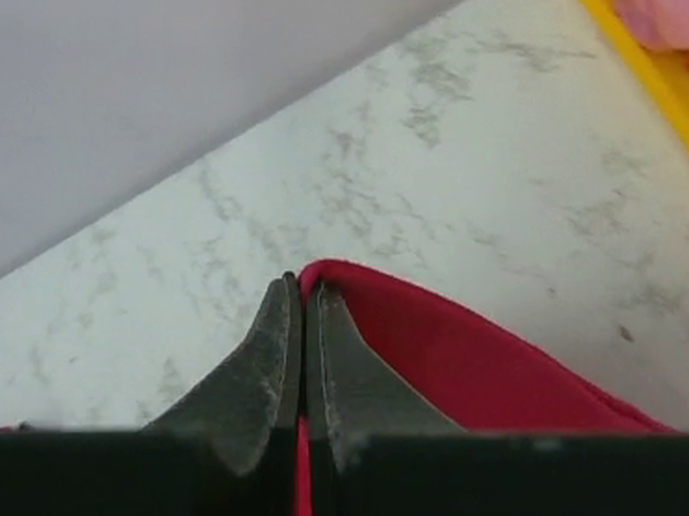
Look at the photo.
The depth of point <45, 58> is 644 mm.
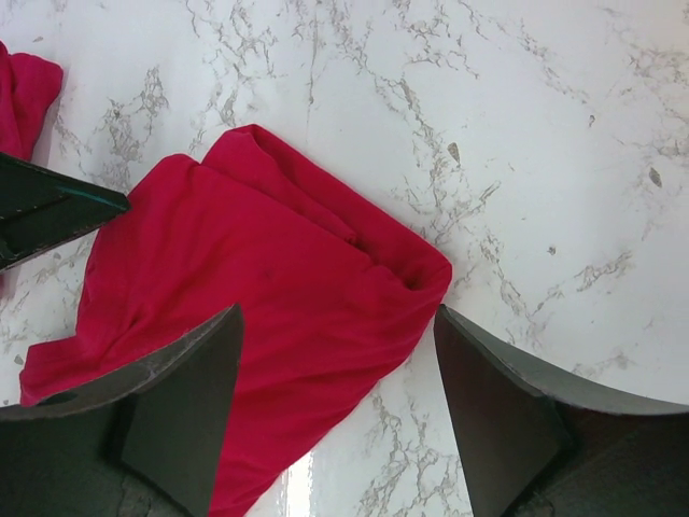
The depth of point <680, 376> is 242 mm.
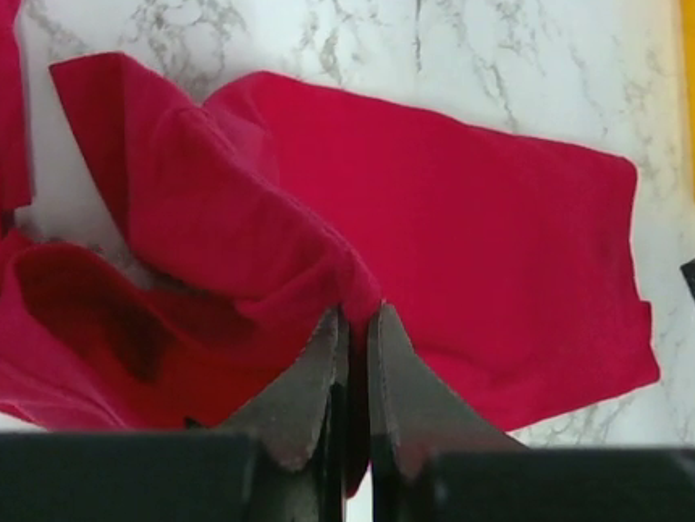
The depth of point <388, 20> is 438 mm.
